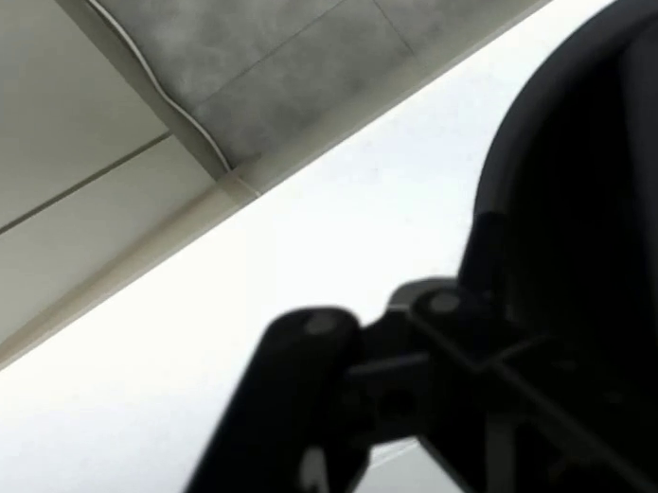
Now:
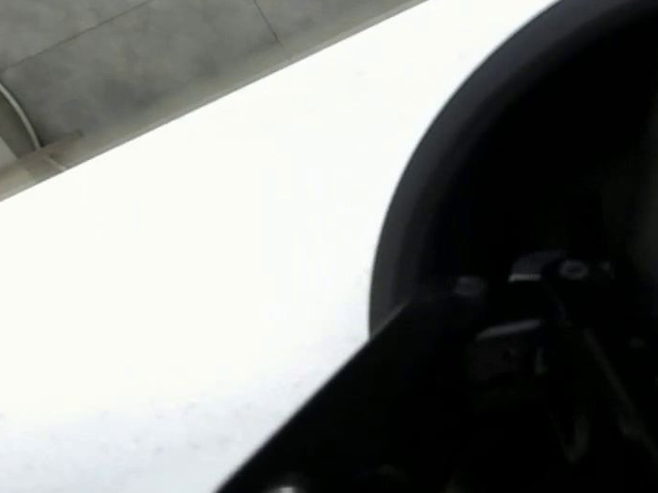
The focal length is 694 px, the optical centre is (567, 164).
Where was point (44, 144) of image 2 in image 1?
[233, 167]
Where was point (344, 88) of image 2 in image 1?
[474, 94]
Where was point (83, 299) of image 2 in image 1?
[299, 283]
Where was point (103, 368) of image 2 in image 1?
hidden
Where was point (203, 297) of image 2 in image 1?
[385, 274]
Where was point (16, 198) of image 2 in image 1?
[245, 209]
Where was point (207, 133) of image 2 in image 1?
[374, 144]
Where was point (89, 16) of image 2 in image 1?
[255, 51]
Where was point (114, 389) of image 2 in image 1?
hidden
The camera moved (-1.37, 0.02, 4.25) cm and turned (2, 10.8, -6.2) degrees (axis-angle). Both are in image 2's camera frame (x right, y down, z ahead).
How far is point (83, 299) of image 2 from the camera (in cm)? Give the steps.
Same point in image 1: (299, 283)
Lens distortion: small
Without the rotation = (299, 283) rotated by (-2, -10.8, 6.2) degrees = (118, 281)
Shift in x = 118 - 83 = 35 px
Pixels from centre = 118 - 567 = -449 px
Depth = (focal length · move right - pixels from centre · move ahead) / shift = (694 · (-1.37) - (-449) · 4.25) / 35 = (-950.78 - (-1908.25)) / 35 = 957.47 / 35 = 27.4 cm
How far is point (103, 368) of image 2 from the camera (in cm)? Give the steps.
Same point in image 1: hidden, so can't triangulate
Depth ≈ 28.2 cm
